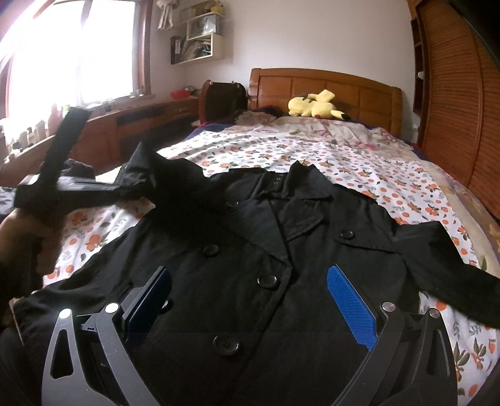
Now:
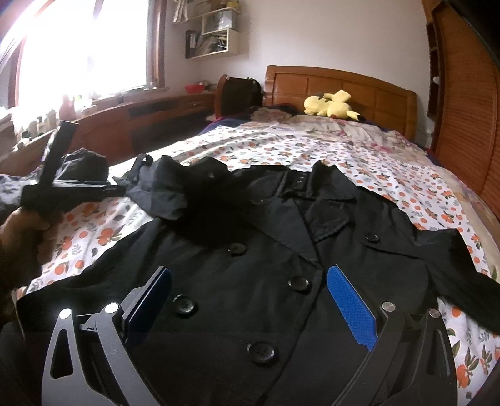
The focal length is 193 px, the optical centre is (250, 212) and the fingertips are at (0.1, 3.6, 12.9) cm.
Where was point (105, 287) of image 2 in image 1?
[93, 289]
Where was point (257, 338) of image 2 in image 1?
[225, 332]
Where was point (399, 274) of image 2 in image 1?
[374, 269]
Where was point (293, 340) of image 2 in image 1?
[258, 334]
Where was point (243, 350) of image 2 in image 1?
[210, 343]
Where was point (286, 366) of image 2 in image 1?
[251, 359]
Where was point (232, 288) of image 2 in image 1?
[204, 288]
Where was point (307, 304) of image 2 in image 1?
[273, 300]
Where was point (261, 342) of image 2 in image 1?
[227, 336]
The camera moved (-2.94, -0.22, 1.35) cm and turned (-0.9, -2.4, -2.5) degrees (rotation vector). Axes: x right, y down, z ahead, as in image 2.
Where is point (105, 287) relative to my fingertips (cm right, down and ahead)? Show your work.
Same point in image 1: (93, 289)
Lens distortion: too large to triangulate
Depth ≈ 18.0 cm
Right of the camera ≈ -18.4 cm
Down from the camera ≈ 9.5 cm
Offset = (right, down, depth) - fingertips = (-18.4, 9.5, 18.0) - (0.1, 3.6, 12.9) = (-18.5, 5.9, 5.1) cm
Between the fingers? no
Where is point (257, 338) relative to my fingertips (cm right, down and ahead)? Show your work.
Same point in image 1: (225, 332)
Lens distortion: too large to triangulate
Depth ≈ 14.8 cm
Right of the camera ≈ 0.7 cm
Down from the camera ≈ 11.4 cm
Offset = (right, down, depth) - fingertips = (0.7, 11.4, 14.8) - (0.1, 3.6, 12.9) = (0.6, 7.8, 1.9) cm
Between the fingers? no
